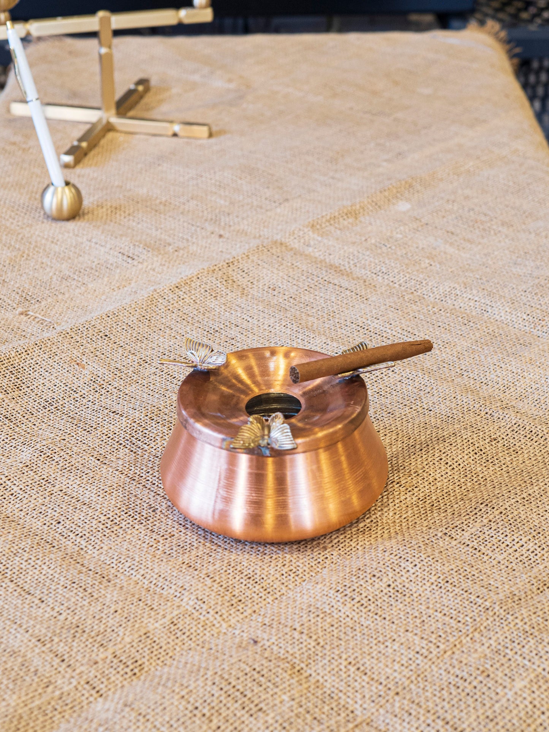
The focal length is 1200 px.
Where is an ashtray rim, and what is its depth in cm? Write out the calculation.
Position in the image: (263, 375)
Opposite edges: (177, 396), (367, 403)
Apparent size = √((367 − 177)² + (403 − 396)²) = 190 px
Physical size ≈ 11.3 cm
Depth = focal length × physical size / apparent size = 1200 × 11.3 / 190 = 71.4 cm
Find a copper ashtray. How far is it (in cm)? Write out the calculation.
Position in the image: (270, 446)
Opposite edges: (176, 422), (386, 473)
Apparent size = √((386 − 176)² + (473 − 422)²) = 216 px
Physical size ≈ 12.4 cm
Depth = focal length × physical size / apparent size = 1200 × 12.4 / 216 = 68.9 cm
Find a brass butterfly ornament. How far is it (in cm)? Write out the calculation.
Position in the image: (198, 356)
Opposite edges: (160, 359), (226, 357)
Apparent size = √((226 − 160)² + (359 − 357)²) = 66 px
Physical size ≈ 4.0 cm
Depth = focal length × physical size / apparent size = 1200 × 4.0 / 66 = 72.7 cm
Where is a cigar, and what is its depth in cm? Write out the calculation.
Position in the image: (357, 359)
Opposite edges: (290, 375), (432, 343)
Apparent size = √((432 − 290)² + (375 − 343)²) = 146 px
Physical size ≈ 8.6 cm
Depth = focal length × physical size / apparent size = 1200 × 8.6 / 146 = 70.7 cm
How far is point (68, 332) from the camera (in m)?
0.916
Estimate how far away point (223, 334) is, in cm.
92.2
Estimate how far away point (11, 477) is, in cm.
76.0
